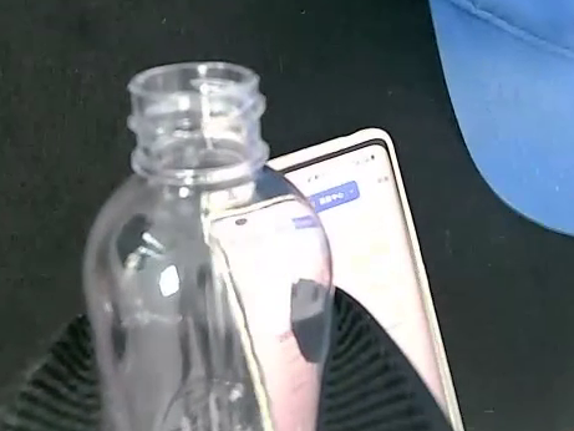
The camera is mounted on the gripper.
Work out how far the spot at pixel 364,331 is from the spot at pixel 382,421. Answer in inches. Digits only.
0.9
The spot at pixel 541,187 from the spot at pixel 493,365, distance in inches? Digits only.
3.1
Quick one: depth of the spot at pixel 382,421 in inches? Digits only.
3.6
